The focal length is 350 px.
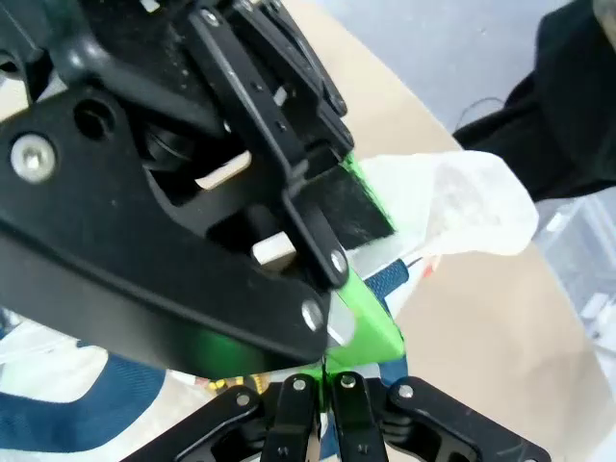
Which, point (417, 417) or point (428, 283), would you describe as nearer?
point (417, 417)

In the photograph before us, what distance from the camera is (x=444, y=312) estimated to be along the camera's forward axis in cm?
34.5

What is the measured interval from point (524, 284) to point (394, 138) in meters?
0.218

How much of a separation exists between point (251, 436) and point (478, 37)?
1.771 metres

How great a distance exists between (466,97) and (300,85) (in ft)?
4.829

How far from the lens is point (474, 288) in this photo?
343 millimetres

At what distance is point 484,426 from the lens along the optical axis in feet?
0.231

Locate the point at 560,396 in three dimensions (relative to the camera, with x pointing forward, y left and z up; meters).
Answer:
(0.322, -0.305, -0.194)

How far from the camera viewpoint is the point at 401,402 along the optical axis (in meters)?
0.084

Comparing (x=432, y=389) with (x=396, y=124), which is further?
(x=396, y=124)

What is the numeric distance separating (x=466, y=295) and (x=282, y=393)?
0.305 metres

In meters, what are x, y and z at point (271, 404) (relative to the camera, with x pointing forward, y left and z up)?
(0.093, 0.012, -0.048)

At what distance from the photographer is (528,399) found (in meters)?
0.328

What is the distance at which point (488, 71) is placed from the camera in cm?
130.9

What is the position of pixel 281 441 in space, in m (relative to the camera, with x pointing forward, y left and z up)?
(0.073, 0.007, -0.048)

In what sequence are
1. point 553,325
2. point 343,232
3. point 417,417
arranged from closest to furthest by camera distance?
point 417,417
point 343,232
point 553,325

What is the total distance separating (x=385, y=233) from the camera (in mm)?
123

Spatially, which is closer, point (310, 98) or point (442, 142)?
point (310, 98)

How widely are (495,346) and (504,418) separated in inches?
3.91

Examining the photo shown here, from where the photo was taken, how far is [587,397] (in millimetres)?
317

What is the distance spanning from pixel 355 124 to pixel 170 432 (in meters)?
0.356

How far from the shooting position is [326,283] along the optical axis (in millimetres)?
87

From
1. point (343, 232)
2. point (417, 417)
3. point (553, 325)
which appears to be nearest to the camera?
point (417, 417)
